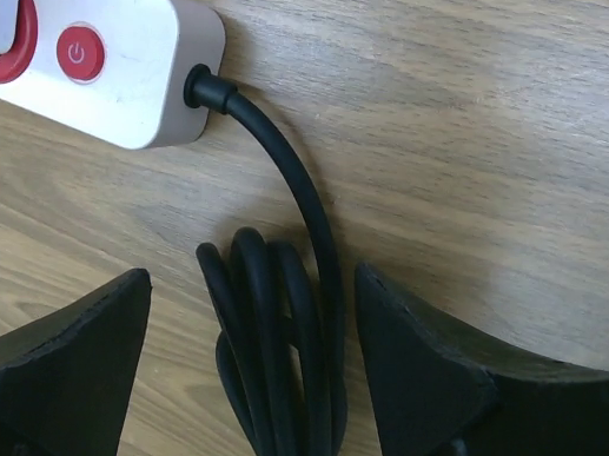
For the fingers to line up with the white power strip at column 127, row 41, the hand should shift 34 mm to the left.
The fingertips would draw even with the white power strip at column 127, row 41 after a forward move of 40 mm.
